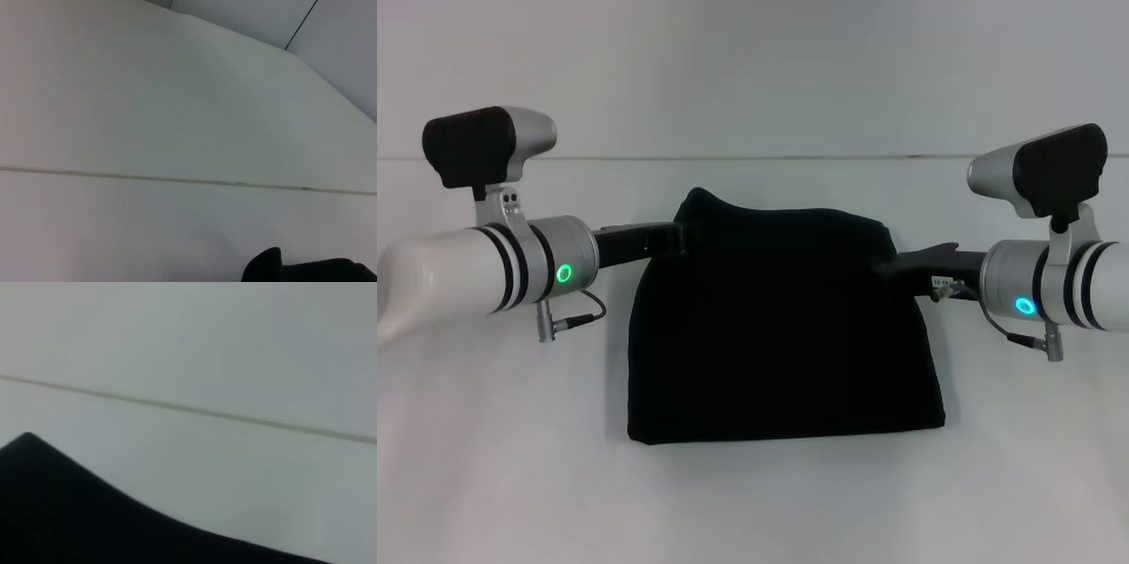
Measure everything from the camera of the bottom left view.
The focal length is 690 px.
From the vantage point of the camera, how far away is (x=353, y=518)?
11.93 inches

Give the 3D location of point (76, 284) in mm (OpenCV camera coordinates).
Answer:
(-100, -122, 626)

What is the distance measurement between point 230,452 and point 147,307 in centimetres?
21.9

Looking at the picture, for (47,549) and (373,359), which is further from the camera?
(373,359)

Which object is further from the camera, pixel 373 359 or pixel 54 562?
pixel 373 359

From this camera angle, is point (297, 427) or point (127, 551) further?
point (297, 427)

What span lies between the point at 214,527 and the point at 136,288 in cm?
31.9

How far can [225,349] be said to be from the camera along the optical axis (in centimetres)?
46.2

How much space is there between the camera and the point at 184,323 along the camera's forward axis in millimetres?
509

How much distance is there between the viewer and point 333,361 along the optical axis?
0.420 metres

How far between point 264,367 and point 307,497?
13.0 cm

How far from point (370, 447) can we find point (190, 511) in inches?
3.74

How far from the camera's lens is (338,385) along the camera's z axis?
395 millimetres

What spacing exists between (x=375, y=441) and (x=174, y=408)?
0.407 ft

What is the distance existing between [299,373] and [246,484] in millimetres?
104

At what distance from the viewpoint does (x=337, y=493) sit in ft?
1.047

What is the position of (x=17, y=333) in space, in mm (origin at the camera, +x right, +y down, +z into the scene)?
(-137, -71, 564)

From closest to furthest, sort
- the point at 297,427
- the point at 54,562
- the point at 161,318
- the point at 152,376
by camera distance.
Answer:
the point at 54,562 → the point at 297,427 → the point at 152,376 → the point at 161,318

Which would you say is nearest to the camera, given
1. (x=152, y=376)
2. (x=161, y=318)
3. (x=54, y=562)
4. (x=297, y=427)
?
(x=54, y=562)

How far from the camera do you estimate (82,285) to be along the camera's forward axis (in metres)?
0.619

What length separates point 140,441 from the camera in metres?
0.393

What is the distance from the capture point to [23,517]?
0.333 metres

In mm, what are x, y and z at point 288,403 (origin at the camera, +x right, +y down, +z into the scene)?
(56, -11, 392)
